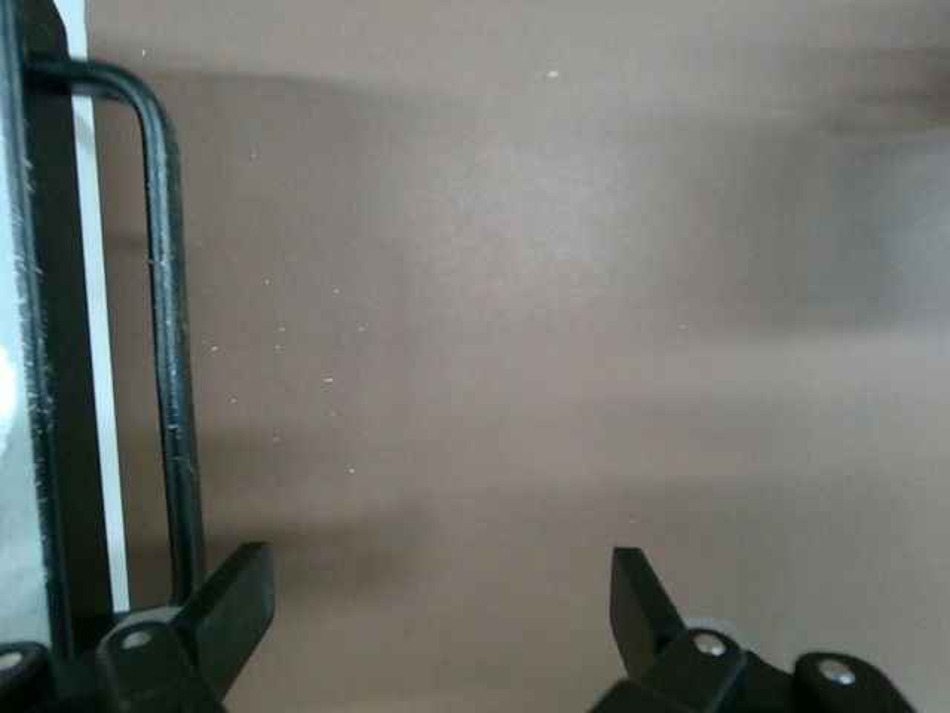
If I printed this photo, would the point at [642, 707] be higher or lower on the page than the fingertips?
Lower
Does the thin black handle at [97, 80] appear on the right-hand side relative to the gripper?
Nope
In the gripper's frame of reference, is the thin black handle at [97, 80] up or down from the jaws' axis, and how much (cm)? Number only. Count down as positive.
-15.2
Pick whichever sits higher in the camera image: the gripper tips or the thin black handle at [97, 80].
The thin black handle at [97, 80]
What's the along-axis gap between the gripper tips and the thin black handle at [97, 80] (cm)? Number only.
3.5
